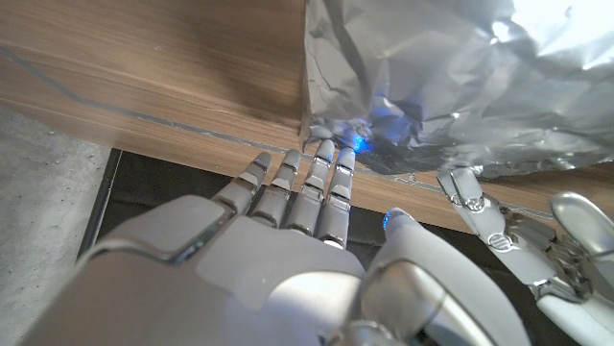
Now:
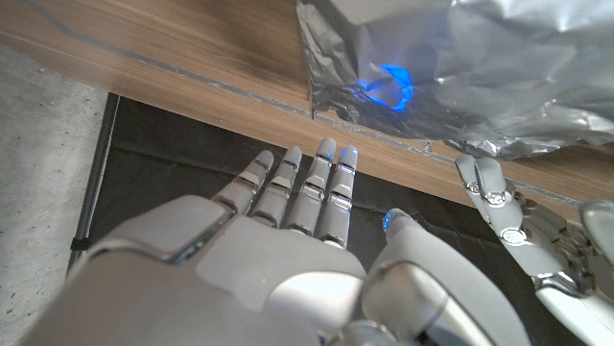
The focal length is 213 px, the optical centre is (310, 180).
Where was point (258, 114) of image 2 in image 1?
[250, 158]
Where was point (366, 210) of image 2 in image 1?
[366, 245]
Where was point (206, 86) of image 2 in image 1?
[200, 136]
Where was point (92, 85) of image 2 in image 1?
[97, 142]
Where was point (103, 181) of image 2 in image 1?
[99, 233]
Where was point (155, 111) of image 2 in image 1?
[155, 162]
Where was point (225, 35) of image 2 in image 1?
[213, 91]
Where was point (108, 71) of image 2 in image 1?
[112, 129]
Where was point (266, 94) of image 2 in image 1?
[254, 139]
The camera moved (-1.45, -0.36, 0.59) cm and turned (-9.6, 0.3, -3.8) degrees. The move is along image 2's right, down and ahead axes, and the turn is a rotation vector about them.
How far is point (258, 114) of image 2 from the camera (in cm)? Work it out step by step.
Match in image 1: (250, 158)
Lens distortion: small
Without the rotation = (250, 158) rotated by (9.6, -0.3, 3.8) degrees = (250, 117)
Shift in x = 250 - 258 = -8 px, too small to triangulate
Estimated depth ~ 32.9 cm
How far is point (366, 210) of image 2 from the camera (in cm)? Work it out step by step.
Match in image 1: (366, 245)
Lens distortion: small
Without the rotation = (366, 245) rotated by (9.6, -0.3, 3.8) degrees = (360, 211)
Shift in x = 360 - 366 = -6 px, too small to triangulate
Estimated depth ~ 54.2 cm
